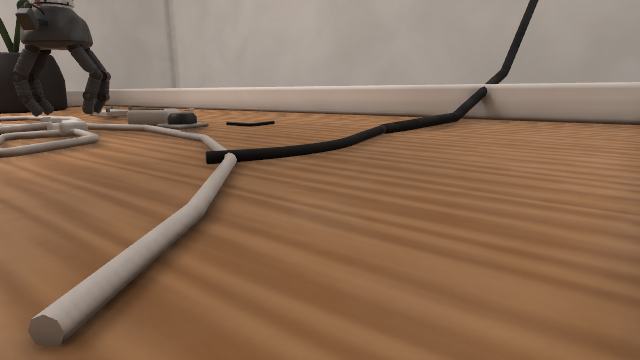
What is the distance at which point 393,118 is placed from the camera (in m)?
0.793

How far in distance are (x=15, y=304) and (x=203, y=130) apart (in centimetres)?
52.6

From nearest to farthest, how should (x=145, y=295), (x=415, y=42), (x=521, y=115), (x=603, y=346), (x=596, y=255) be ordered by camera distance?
(x=603, y=346) → (x=145, y=295) → (x=596, y=255) → (x=521, y=115) → (x=415, y=42)

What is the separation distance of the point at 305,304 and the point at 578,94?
26.20 inches

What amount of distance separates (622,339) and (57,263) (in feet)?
0.616

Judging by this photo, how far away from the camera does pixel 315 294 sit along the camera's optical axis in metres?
0.136

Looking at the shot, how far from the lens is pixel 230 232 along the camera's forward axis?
0.194m

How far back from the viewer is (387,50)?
2.029m

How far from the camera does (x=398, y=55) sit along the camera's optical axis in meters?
1.999

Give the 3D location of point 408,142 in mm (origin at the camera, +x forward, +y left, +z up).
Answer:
(474, -99, 42)

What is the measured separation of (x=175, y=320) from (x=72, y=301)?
2.8 cm

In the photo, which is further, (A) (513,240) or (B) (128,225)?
(B) (128,225)

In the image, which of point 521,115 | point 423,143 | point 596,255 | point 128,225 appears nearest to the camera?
point 596,255

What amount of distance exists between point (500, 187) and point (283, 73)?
230.0 centimetres

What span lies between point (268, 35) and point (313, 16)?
346mm

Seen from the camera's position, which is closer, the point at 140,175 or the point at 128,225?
the point at 128,225

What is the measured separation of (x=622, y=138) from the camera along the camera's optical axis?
475 mm

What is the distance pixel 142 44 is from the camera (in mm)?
2881

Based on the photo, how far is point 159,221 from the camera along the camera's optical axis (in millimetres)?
212

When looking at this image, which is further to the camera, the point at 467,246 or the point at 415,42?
the point at 415,42

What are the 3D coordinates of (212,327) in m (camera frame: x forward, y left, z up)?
(0.118, 0.030, -0.041)

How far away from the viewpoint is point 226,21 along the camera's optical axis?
2665 mm

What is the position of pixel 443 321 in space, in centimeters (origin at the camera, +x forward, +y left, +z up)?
(11.9, -3.5, -4.0)
